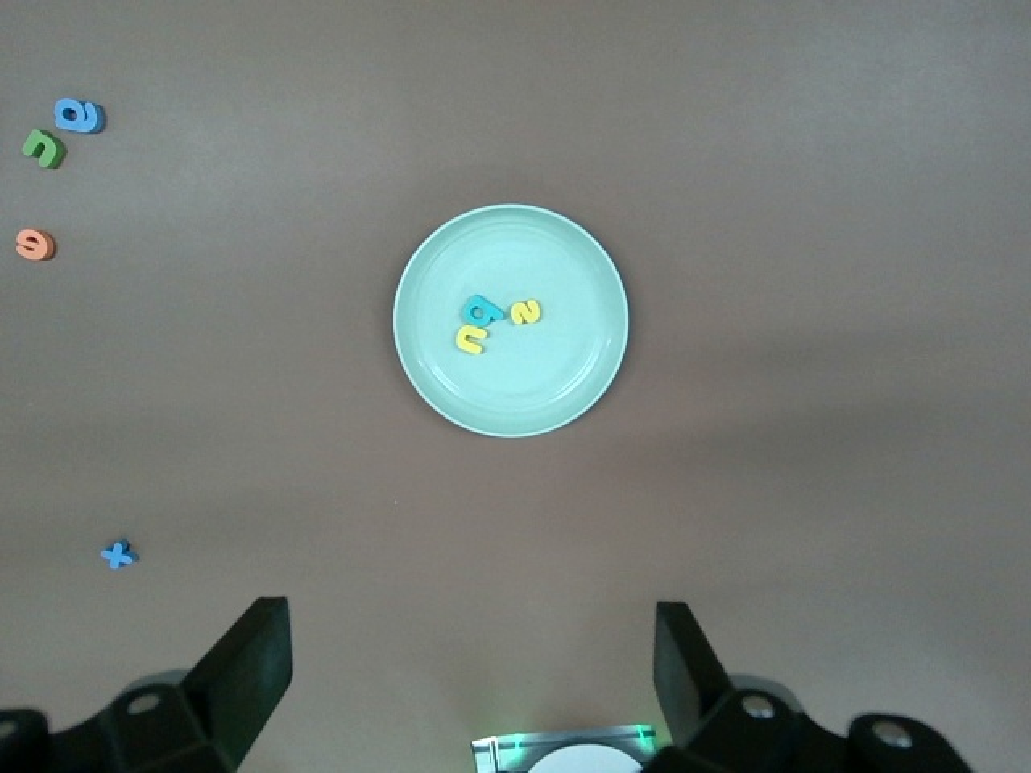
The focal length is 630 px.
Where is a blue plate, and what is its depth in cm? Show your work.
Position in the image: (538, 374)
Opposite edges: (393, 321), (627, 321)
Apparent size = 627 - 393 = 234 px
True size: about 19.8 cm
Depth = focal length * true size / apparent size = 630 * 19.8 / 234 = 53.3 cm
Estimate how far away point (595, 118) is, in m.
0.51
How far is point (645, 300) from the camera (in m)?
0.55
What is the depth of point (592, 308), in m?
0.54
